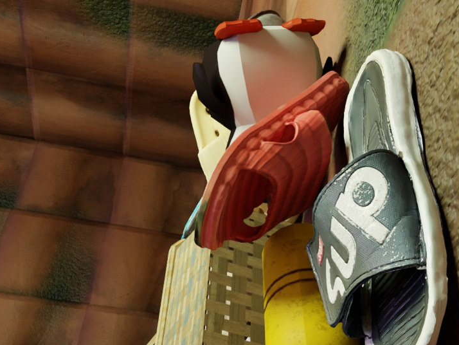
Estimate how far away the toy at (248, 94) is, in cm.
65.2
